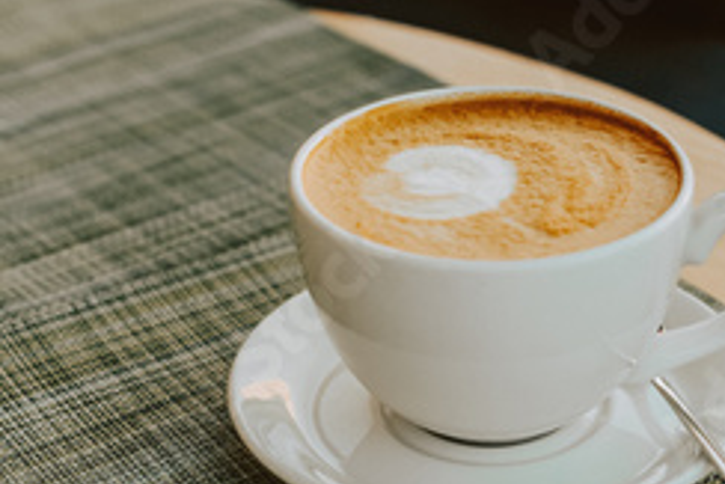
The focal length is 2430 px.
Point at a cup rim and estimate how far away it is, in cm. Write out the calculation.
Position in the image: (485, 262)
Edge pixels: (289, 182), (693, 179)
Apparent span = √((693 − 289)² + (182 − 179)²) = 404 px
True span ≈ 10.8 cm
Depth = focal length × true span ÷ apparent span = 2430 × 10.8 ÷ 404 = 65.0 cm
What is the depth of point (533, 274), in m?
0.647
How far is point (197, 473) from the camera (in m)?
0.702
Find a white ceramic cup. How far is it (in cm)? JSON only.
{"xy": [530, 310], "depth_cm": 65.3}
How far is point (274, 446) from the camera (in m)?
0.687
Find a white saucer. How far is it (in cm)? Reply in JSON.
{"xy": [462, 476], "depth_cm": 68.1}
